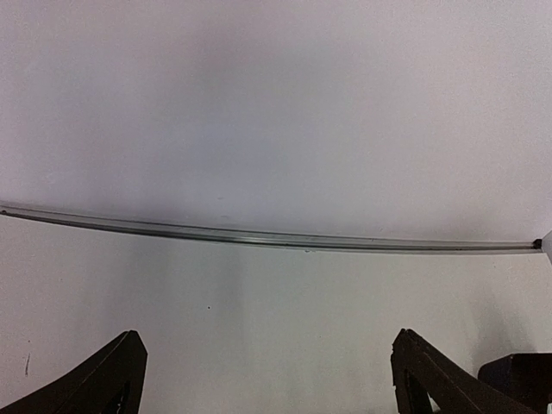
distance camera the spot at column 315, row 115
~26.0 centimetres
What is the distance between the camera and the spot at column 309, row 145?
~28.8 centimetres
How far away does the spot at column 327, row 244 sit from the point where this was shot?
~40.4 centimetres
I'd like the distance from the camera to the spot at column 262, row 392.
~25.3 centimetres
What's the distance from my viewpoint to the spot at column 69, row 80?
~20.9 centimetres
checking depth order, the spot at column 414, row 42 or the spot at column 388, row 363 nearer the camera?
The spot at column 414, row 42
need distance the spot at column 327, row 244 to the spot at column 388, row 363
~18.3 centimetres
